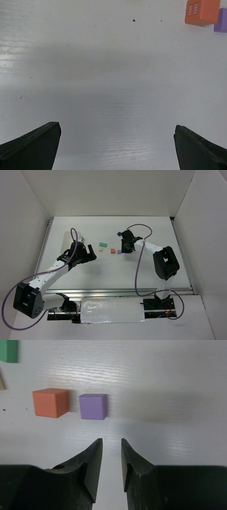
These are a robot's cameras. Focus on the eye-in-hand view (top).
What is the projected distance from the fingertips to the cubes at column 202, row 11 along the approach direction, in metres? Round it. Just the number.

0.17

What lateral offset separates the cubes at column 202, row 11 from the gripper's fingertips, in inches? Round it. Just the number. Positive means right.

+4

